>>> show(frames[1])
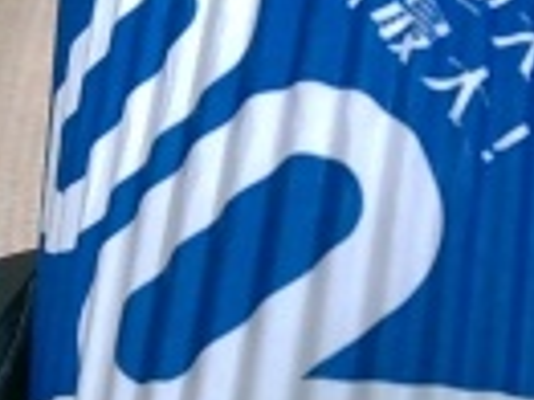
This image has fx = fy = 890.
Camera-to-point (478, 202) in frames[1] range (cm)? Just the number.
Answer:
6.1
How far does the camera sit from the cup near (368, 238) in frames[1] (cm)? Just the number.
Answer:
6.0
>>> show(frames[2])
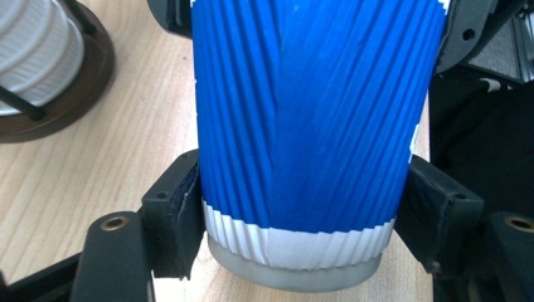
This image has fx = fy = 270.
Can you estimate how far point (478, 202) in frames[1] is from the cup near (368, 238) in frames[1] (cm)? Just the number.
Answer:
0.8
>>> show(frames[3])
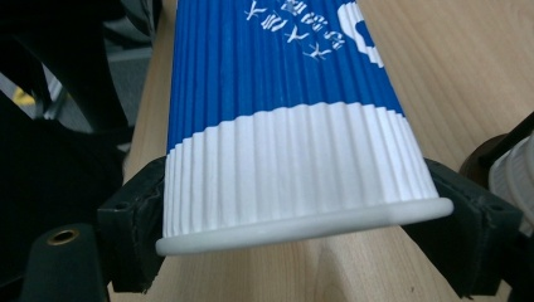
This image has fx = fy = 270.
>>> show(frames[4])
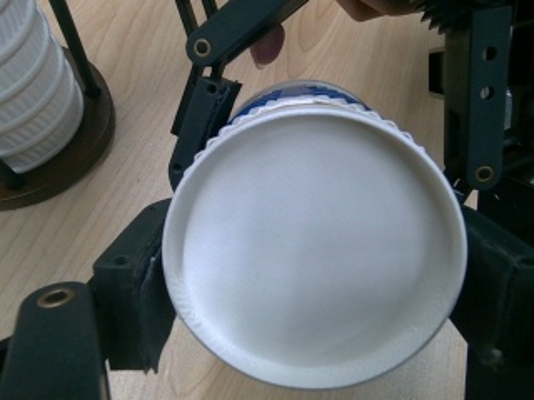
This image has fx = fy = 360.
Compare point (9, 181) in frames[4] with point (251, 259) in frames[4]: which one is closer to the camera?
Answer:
point (251, 259) in frames[4]
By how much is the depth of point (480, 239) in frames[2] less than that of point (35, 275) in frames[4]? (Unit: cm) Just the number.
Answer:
10.4
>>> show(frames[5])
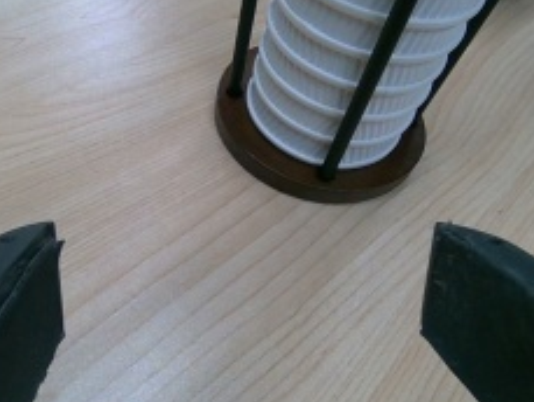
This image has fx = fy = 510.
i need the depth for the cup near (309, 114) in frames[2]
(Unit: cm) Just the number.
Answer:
5.4
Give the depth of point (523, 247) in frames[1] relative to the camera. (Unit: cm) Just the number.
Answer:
6.2
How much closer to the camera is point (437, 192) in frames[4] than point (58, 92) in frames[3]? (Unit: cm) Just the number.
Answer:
109.6
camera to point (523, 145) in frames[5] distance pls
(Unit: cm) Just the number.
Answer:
29.9
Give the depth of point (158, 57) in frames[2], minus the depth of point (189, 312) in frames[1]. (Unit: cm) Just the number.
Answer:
12.4
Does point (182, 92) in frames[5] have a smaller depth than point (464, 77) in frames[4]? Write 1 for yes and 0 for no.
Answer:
0
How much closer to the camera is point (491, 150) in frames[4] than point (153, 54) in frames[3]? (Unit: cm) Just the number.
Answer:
16.4
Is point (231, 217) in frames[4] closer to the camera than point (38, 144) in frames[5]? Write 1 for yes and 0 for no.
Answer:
1
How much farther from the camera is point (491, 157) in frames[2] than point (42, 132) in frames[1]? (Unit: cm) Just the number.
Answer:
5.1
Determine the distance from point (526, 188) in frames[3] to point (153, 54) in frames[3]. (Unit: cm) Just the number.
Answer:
29.2
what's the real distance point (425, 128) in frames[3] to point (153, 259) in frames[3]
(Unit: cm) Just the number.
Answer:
19.8
